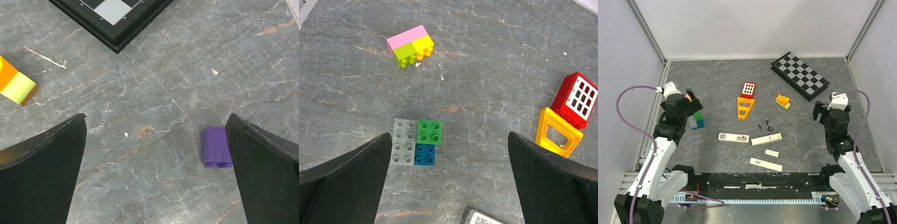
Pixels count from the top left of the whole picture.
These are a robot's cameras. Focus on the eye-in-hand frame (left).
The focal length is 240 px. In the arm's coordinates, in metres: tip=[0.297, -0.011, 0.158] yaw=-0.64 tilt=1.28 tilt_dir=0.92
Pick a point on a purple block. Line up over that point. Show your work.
Purple block: at (214, 147)
Where the gripper would land: (152, 153)
Error right in the picture ≈ 0.067 m
Error up in the picture ≈ 0.002 m
Picture right, in the arm's axes = (cos(yaw), sin(yaw)) = (cos(-0.64), sin(-0.64)) = (0.802, -0.597)
Picture up, in the arm's axes = (-sin(yaw), cos(yaw)) = (0.597, 0.802)
Move = error right * picture right + error up * picture up = 0.067 * (0.802, -0.597) + 0.002 * (0.597, 0.802) = (0.055, -0.038) m
New position = tip + move = (0.297, -0.011) + (0.055, -0.038) = (0.352, -0.049) m
Length of the move = sqrt(0.055^2 + (-0.038)^2) = 0.067 m
Lined up already (within 0.02 m)? 0.067 >= 0.02, so no
